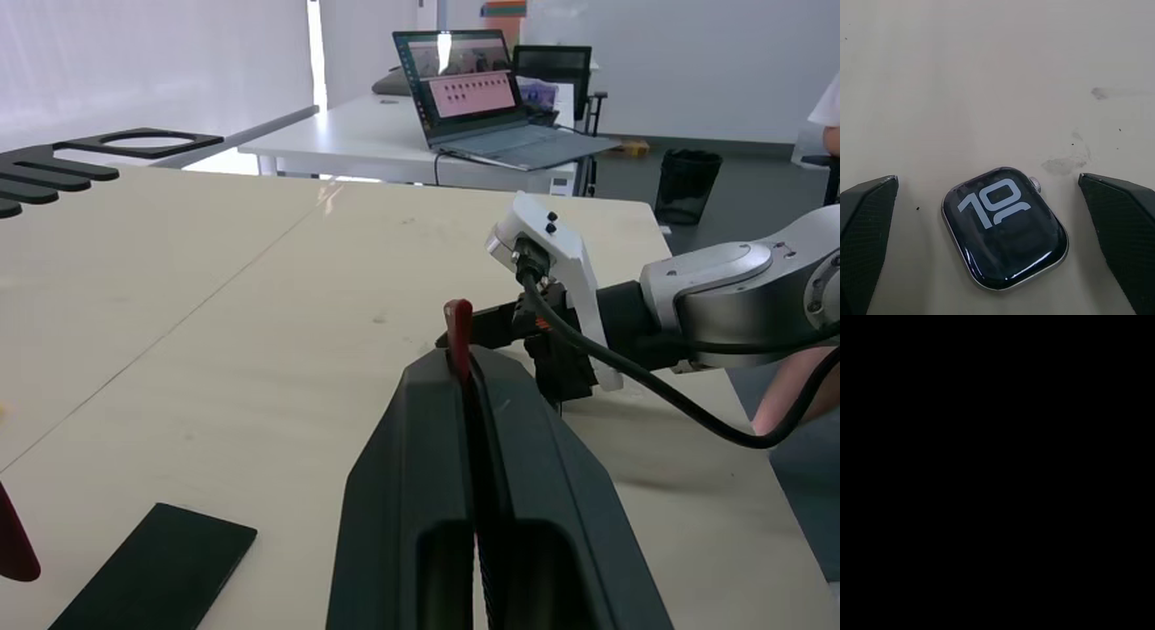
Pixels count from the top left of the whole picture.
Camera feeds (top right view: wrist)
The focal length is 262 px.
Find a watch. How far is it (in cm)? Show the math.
Location: (1003, 226)
Edges: (978, 176), (1030, 277)
Size in pixels = √((1030 - 978)² + (277 - 176)²) = 114 px
Physical size ≈ 3.8 cm
Distance = focal length · physical size / size in pixels = 262 · 3.8 / 114 = 8.7 cm
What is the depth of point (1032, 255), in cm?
8.1
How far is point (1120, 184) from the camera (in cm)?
7.9
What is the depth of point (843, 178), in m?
0.111
